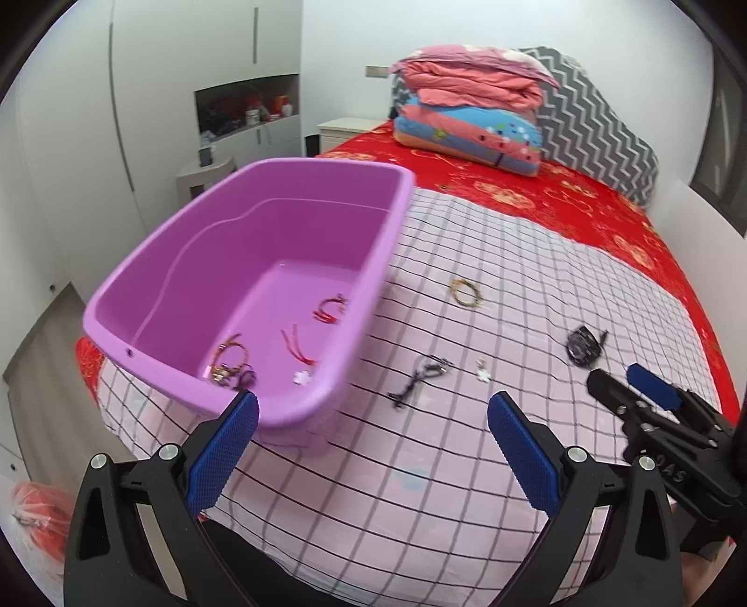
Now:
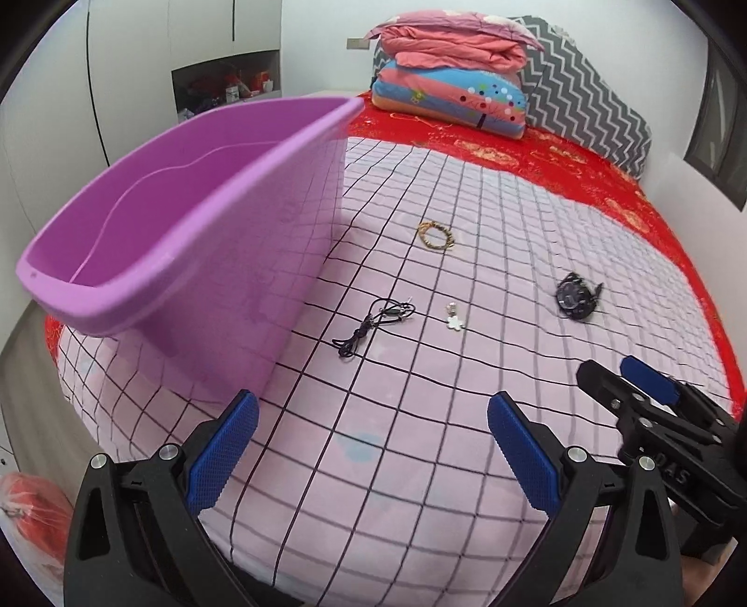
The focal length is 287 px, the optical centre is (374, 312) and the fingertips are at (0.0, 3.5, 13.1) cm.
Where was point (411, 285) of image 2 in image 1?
[447, 342]
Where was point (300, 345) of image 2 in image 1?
[360, 397]
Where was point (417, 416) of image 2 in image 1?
[455, 453]
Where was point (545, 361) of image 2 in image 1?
[555, 405]
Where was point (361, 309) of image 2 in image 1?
[408, 365]
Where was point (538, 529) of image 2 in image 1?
[540, 531]
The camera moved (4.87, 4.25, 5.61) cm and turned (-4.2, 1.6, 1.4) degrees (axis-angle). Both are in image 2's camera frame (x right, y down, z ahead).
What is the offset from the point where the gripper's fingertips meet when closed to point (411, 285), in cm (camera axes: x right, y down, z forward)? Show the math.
Same point in image 1: (447, 342)
Lens distortion: small
Without the rotation = (447, 342) rotated by (4.2, -1.6, -1.4) degrees = (439, 319)
Disparity in y = 319 - 285 = 34 px
Pixels from centre = 319 - 312 = 7 px
Depth = (focal length × move down - pixels from centre × move ahead) / disparity = (287 × 4.25 - 7 × 5.61) / 34 = (1219.75 - 39.27) / 34 = 1180.48 / 34 = 34.7 cm
Right of the camera = (x - centre x) × depth / focal length = (411 - 374) × 34.7 / 287 = 4.5 cm
Down from the camera = (y - centre y) × depth / focal length = (285 - 312) × 34.7 / 287 = -3.3 cm
Offset = (right, down, depth) - fingertips = (4.5, -3.3, 34.7) - (0.0, 3.5, 13.1) = (4.5, -6.8, 21.6) cm
Between the fingers? no
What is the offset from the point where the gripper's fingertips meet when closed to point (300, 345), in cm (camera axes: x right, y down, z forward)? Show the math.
Same point in image 1: (360, 397)
Lens distortion: small
Without the rotation = (360, 397) rotated by (4.2, -1.6, -1.4) degrees = (354, 375)
Disparity in x = 354 - 300 = 54 px
Pixels from centre = 354 - 374 = -20 px
Depth = (focal length × move right - pixels from centre × move ahead) / disparity = (287 × 4.87 - (-20) × 5.61) / 54 = (1397.69 - (-112.2)) / 54 = 1509.89 / 54 = 28.0 cm
Right of the camera ≈ -7.4 cm
Down from the camera ≈ 3.3 cm
Offset = (right, down, depth) - fingertips = (-7.4, 3.3, 28.0) - (0.0, 3.5, 13.1) = (-7.4, -0.2, 14.9) cm
Between the fingers? no
